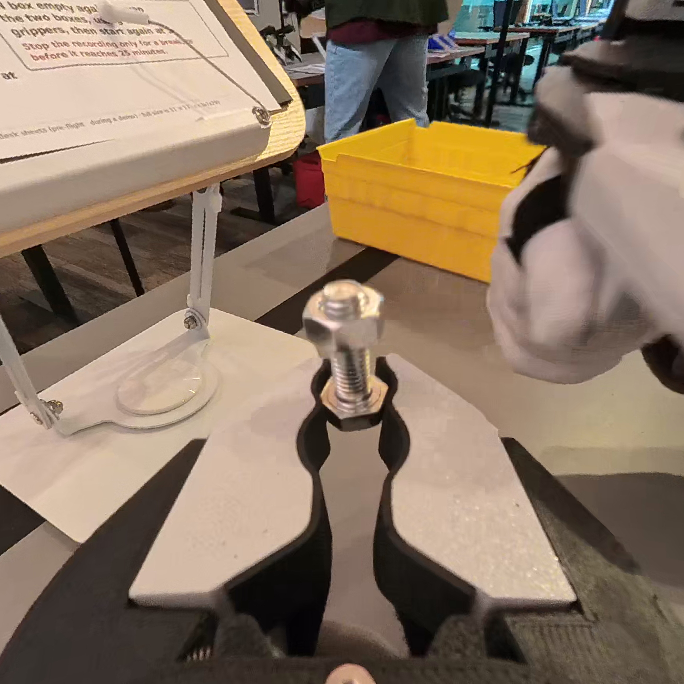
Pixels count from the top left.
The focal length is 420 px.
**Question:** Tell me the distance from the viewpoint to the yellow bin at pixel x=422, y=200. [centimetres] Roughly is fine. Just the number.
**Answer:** 47

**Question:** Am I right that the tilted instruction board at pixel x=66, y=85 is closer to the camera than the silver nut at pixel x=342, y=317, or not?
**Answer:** nope

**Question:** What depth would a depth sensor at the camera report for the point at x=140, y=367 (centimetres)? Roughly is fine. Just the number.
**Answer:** 35

